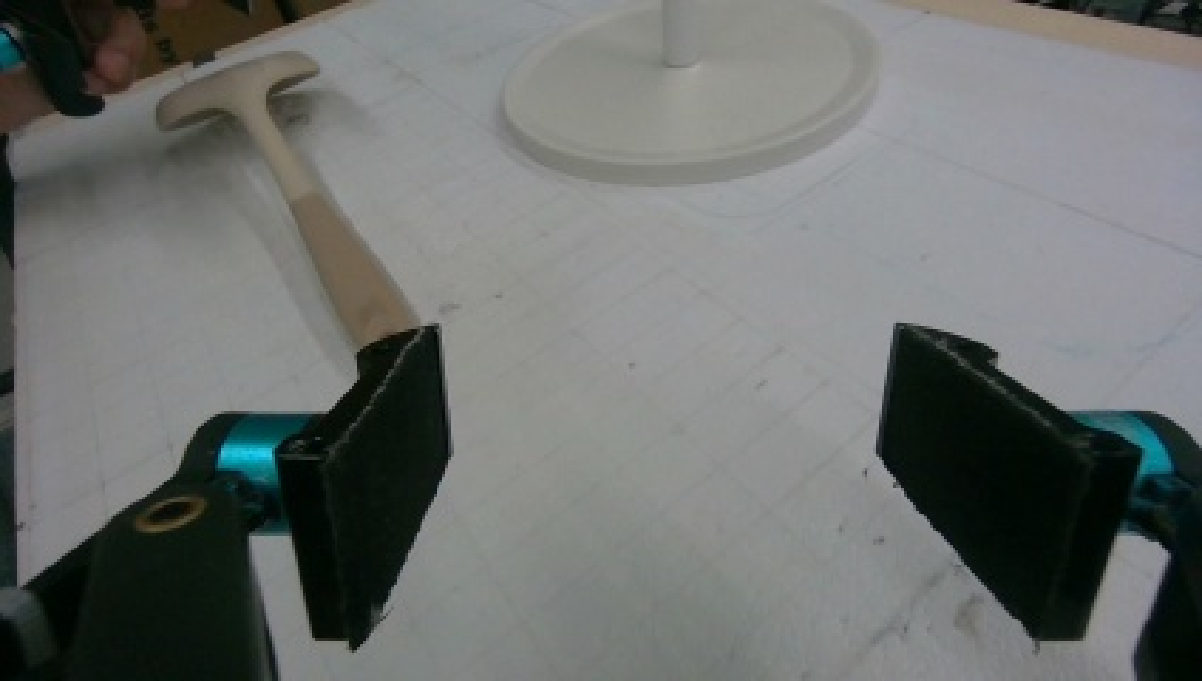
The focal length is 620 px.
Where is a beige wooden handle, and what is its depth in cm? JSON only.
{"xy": [369, 302], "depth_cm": 23.4}
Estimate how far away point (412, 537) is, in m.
0.09
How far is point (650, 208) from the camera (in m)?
0.28
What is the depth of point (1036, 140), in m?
0.27
